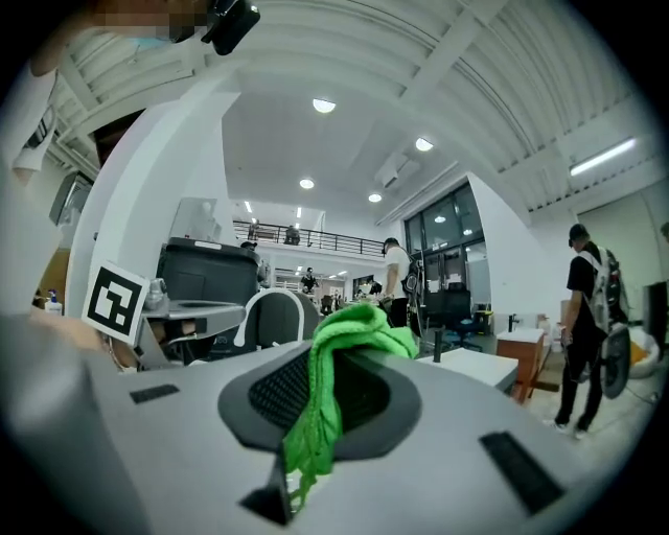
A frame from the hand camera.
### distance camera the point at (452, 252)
434.7 centimeters

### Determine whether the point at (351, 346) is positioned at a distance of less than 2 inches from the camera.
No

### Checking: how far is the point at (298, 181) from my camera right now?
523.3 centimeters

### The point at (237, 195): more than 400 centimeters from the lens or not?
Yes

